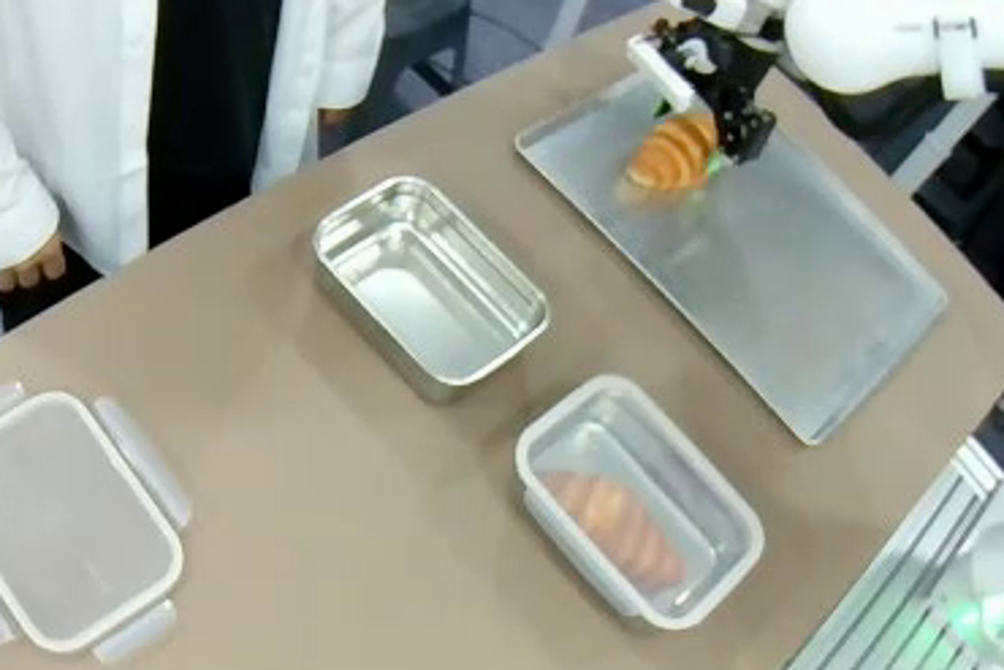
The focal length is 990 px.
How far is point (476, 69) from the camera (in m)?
2.192
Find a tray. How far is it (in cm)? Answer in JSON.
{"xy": [774, 261], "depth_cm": 92.8}
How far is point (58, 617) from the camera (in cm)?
66.5
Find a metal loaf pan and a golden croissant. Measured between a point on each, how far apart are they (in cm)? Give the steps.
Metal loaf pan: at (413, 272), depth ≈ 84.0 cm
Golden croissant: at (611, 516), depth ≈ 74.6 cm
Offset in the image plane ≈ 25.6 cm
Depth offset = 84.0 − 74.6 = 9.4 cm
Distance = √(offset in the image plane² + depth offset²) = √(25.6² + 9.4²) = 27.3 cm
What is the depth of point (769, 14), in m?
0.755
